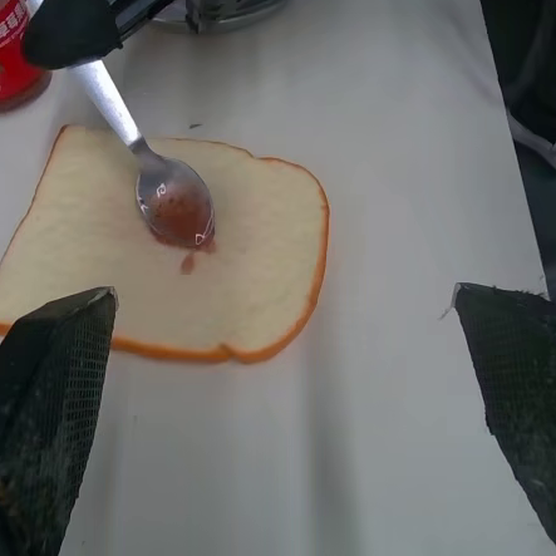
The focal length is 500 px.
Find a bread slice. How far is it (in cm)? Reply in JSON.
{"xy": [247, 298], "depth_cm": 20.2}
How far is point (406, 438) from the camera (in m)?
0.185
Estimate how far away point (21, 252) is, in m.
0.223
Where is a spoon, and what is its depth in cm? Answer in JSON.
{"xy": [175, 201], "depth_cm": 21.6}
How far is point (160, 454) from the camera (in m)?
0.184
